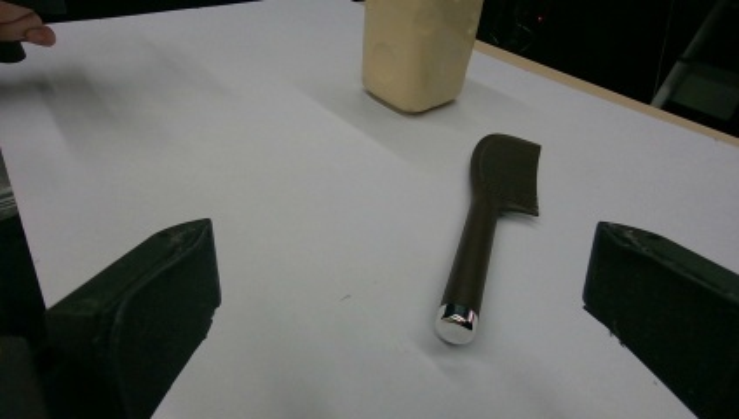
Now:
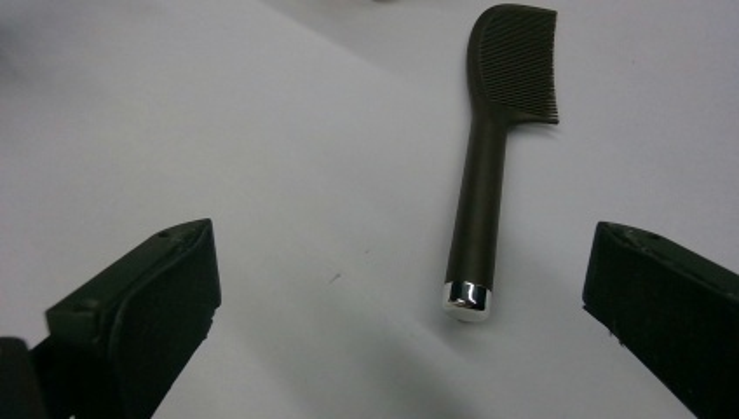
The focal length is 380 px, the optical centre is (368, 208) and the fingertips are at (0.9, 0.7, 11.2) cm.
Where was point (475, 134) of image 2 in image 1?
[473, 210]
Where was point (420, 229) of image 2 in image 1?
[422, 273]
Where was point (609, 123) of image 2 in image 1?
[579, 224]
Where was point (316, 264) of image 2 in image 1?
[330, 285]
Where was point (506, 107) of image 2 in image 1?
[499, 198]
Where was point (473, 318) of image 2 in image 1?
[460, 340]
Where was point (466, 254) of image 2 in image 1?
[459, 285]
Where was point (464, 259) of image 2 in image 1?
[458, 288]
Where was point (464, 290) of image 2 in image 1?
[456, 311]
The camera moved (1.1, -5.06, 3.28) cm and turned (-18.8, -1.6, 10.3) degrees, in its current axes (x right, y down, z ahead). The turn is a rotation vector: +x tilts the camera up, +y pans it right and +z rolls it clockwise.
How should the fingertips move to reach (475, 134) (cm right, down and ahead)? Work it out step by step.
Match in image 1: (473, 210)
Lens distortion: small
Corrected for the turn = (473, 210) rotated by (18.8, 1.6, -10.3) degrees = (478, 59)
Shift in y = 59 - 134 = -75 px
Pixels from centre = 59 - 208 = -149 px
Depth = (focal length * move down - pixels from centre * move ahead) / shift = (380 * (-5.06) - (-149) * 3.28) / (-75) = (-1922.8 - (-488.72)) / (-75) = -1434.08 / (-75) = 19.1 cm
Right of the camera = (x - centre x) * depth / focal length = (475 - 368) * 19.1 / 380 = 5.4 cm
Down from the camera = (y - centre y) * depth / focal length = (134 - 208) * 19.1 / 380 = -3.7 cm
Offset = (right, down, depth) - fingertips = (5.4, -3.7, 19.1) - (0.9, 0.7, 11.2) = (4.5, -4.4, 7.9) cm
Is that point where the fingertips would close? no
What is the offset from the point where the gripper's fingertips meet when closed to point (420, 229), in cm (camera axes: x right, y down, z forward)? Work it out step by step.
Match in image 1: (422, 273)
Lens distortion: small
Corrected for the turn = (422, 273) rotated by (18.8, 1.6, -10.3) degrees = (433, 136)
Shift in y = 136 - 229 = -93 px
Pixels from centre = 136 - 208 = -72 px
Depth = (focal length * move down - pixels from centre * move ahead) / shift = (380 * (-5.06) - (-72) * 3.28) / (-93) = (-1922.8 - (-236.16)) / (-93) = -1686.64 / (-93) = 18.1 cm
Right of the camera = (x - centre x) * depth / focal length = (420 - 368) * 18.1 / 380 = 2.5 cm
Down from the camera = (y - centre y) * depth / focal length = (229 - 208) * 18.1 / 380 = 1.0 cm
Offset = (right, down, depth) - fingertips = (2.5, 1.0, 18.1) - (0.9, 0.7, 11.2) = (1.6, 0.3, 6.9) cm
Is that point where the fingertips would close? no
